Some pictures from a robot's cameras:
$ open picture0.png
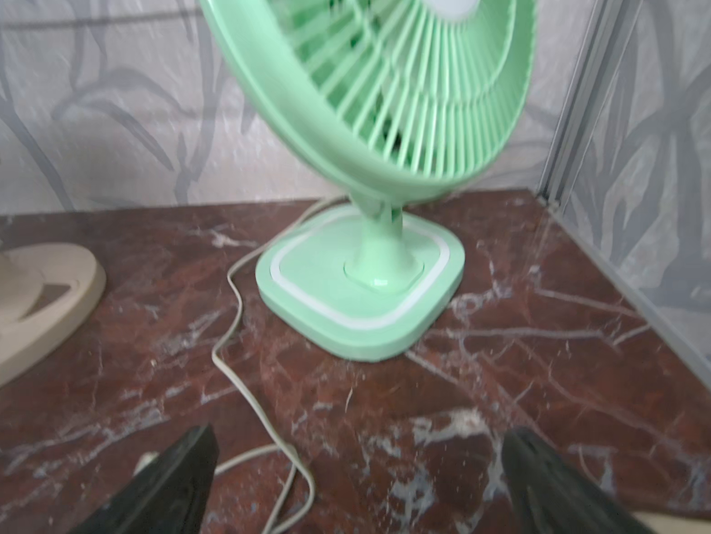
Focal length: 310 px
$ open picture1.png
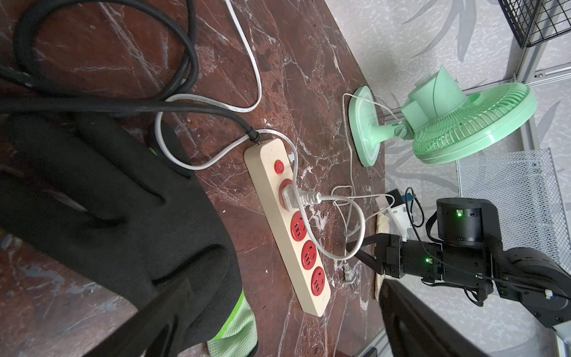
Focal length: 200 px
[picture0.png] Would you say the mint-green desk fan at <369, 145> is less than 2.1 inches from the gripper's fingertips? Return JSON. {"result": false}
